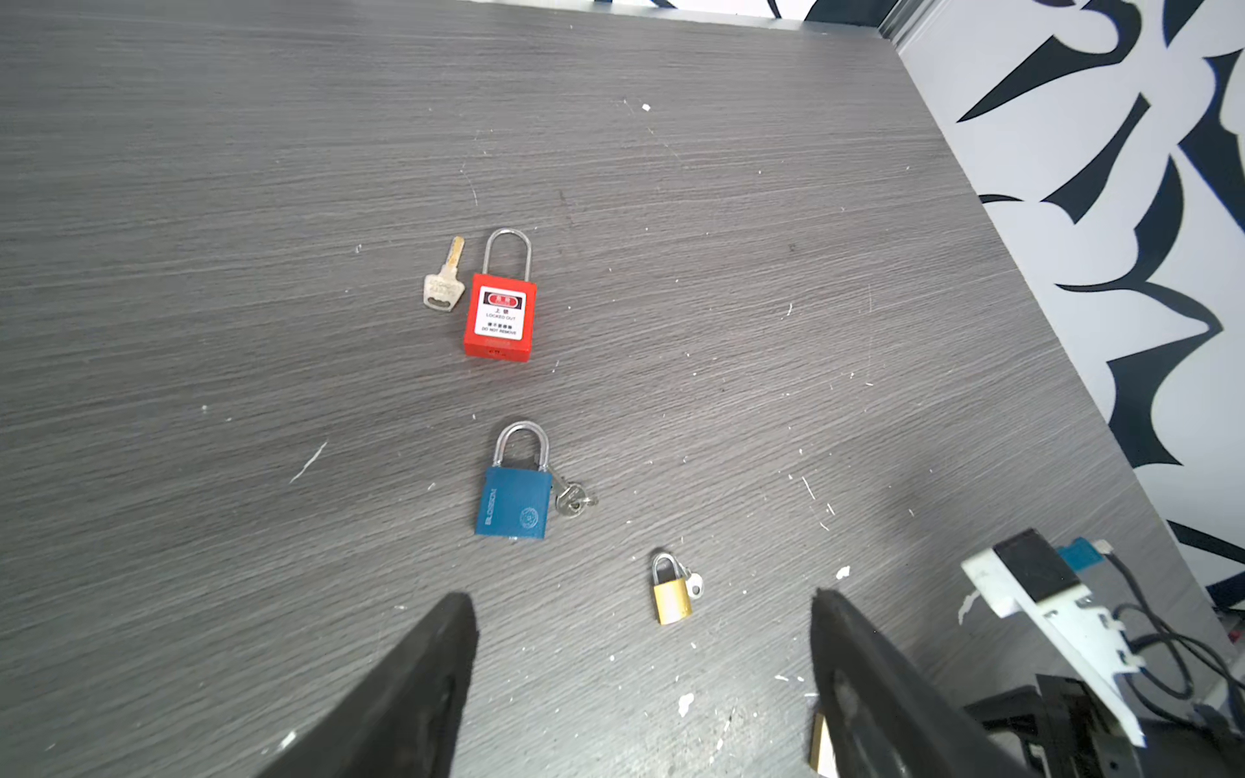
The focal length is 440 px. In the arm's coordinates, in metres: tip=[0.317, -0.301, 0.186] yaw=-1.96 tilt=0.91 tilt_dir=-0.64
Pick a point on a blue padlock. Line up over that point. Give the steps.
Blue padlock: at (513, 501)
Going straight down, the gripper lands at: (542, 591)
Offset right in the picture ≈ -0.021 m
Offset up in the picture ≈ 0.044 m
Picture right, in the arm's axes = (cos(yaw), sin(yaw)) = (cos(-1.96), sin(-1.96)) = (-0.379, -0.925)
Picture up, in the arm's axes = (-sin(yaw), cos(yaw)) = (0.925, -0.379)
Move = offset right * picture right + offset up * picture up = -0.021 * (-0.379, -0.925) + 0.044 * (0.925, -0.379) = (0.049, 0.003) m
Goal = tip + move = (0.317, -0.301) + (0.049, 0.003) = (0.366, -0.298) m
Length of the move = sqrt(0.049^2 + 0.003^2) = 0.049 m
Lined up before moving (within 0.02 m)? 0.049 >= 0.02, so no
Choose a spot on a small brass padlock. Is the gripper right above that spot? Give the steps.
Small brass padlock: at (670, 592)
Going straight down, the gripper lands at: (542, 591)
Offset right in the picture ≈ 0.073 m
Offset up in the picture ≈ -0.001 m
Picture right, in the arm's axes = (cos(yaw), sin(yaw)) = (cos(-1.96), sin(-1.96)) = (-0.379, -0.925)
Picture up, in the arm's axes = (-sin(yaw), cos(yaw)) = (0.925, -0.379)
Move = offset right * picture right + offset up * picture up = 0.073 * (-0.379, -0.925) + (-0.001) * (0.925, -0.379) = (-0.029, -0.067) m
Goal = tip + move = (0.317, -0.301) + (-0.029, -0.067) = (0.288, -0.368) m
Length of the move = sqrt((-0.029)^2 + (-0.067)^2) = 0.073 m
Lined up (within 0.02 m)? 0.073 >= 0.02, so no
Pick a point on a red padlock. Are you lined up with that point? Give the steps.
Red padlock: at (500, 316)
Going straight down, the gripper lands at: (542, 591)
Offset right in the picture ≈ -0.040 m
Offset up in the picture ≈ 0.146 m
Picture right, in the arm's axes = (cos(yaw), sin(yaw)) = (cos(-1.96), sin(-1.96)) = (-0.379, -0.925)
Picture up, in the arm's axes = (-sin(yaw), cos(yaw)) = (0.925, -0.379)
Move = offset right * picture right + offset up * picture up = -0.040 * (-0.379, -0.925) + 0.146 * (0.925, -0.379) = (0.150, -0.018) m
Goal = tip + move = (0.317, -0.301) + (0.150, -0.018) = (0.467, -0.319) m
Length of the move = sqrt(0.150^2 + (-0.018)^2) = 0.151 m
Lined up (within 0.02 m)? 0.151 >= 0.02, so no
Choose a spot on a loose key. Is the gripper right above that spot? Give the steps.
Loose key: at (445, 282)
Going straight down, the gripper lands at: (542, 591)
Offset right in the picture ≈ -0.077 m
Offset up in the picture ≈ 0.172 m
Picture right, in the arm's axes = (cos(yaw), sin(yaw)) = (cos(-1.96), sin(-1.96)) = (-0.379, -0.925)
Picture up, in the arm's axes = (-sin(yaw), cos(yaw)) = (0.925, -0.379)
Move = offset right * picture right + offset up * picture up = -0.077 * (-0.379, -0.925) + 0.172 * (0.925, -0.379) = (0.188, 0.006) m
Goal = tip + move = (0.317, -0.301) + (0.188, 0.006) = (0.505, -0.295) m
Length of the move = sqrt(0.188^2 + 0.006^2) = 0.188 m
Lined up (within 0.02 m)? 0.188 >= 0.02, so no
